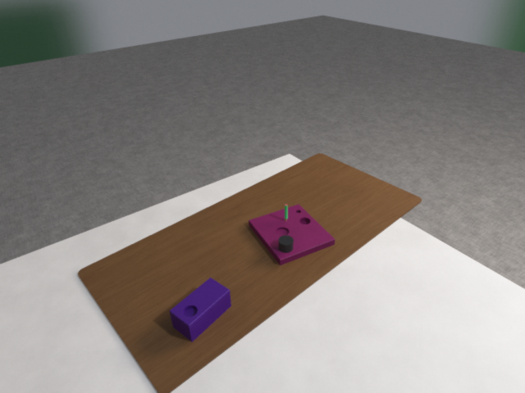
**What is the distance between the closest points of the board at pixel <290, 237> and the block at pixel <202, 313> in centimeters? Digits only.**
8.8

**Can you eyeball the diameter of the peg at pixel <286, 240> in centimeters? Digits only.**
2.0

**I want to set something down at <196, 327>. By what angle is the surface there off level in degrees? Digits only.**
90

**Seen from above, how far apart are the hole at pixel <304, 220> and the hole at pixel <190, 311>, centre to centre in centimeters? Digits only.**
22.3

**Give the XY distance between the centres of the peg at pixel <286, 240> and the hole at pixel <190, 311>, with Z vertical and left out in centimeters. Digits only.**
15.9

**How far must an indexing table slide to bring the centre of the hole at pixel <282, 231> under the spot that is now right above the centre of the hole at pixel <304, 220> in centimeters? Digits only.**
4.1

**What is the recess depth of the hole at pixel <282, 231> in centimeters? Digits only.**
0.4

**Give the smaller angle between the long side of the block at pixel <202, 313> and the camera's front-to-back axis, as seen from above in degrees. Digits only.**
39

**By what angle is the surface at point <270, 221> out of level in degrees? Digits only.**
0

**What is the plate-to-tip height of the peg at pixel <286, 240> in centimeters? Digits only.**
1.4

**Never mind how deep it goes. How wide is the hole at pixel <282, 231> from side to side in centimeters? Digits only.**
1.9

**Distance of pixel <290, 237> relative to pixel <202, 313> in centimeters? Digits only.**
16.3

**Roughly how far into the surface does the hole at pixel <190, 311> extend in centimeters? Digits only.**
0.5

